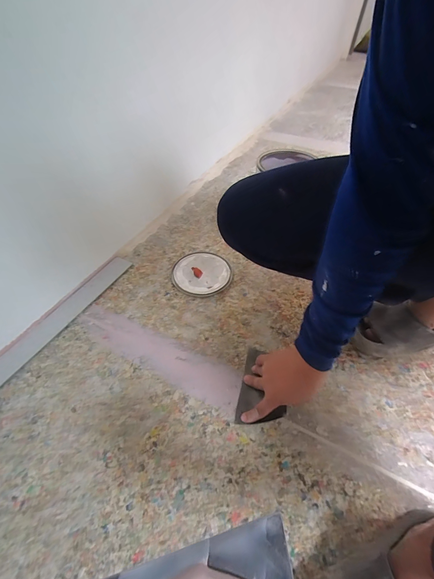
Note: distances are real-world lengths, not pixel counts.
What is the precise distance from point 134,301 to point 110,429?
0.272m

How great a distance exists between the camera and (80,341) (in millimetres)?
548

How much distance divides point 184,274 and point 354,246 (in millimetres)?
453

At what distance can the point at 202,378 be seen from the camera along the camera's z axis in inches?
19.85

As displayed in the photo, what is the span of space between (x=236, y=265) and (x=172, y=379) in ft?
1.104

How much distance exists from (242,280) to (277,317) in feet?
0.441

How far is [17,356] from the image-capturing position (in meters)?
0.515

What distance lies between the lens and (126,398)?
18.73 inches

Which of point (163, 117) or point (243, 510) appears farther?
point (163, 117)

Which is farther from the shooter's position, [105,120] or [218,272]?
[105,120]

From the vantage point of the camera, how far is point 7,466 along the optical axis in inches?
15.87

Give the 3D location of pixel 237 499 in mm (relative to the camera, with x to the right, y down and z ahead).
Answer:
(30, 305, 385)

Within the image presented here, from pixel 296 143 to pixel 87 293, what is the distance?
116.6cm

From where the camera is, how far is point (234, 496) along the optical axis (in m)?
0.387

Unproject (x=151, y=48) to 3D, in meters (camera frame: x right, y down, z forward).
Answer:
(-0.152, -0.556, 0.611)

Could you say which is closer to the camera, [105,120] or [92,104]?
[92,104]

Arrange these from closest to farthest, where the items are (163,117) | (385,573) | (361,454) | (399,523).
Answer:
1. (385,573)
2. (399,523)
3. (361,454)
4. (163,117)

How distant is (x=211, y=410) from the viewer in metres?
0.466

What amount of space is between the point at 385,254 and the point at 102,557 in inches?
19.78

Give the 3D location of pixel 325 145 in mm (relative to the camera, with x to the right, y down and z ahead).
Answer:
(499, -658, 1216)

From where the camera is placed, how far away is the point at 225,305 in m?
0.618

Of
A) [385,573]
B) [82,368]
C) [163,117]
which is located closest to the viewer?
[385,573]

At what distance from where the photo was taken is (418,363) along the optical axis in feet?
1.752
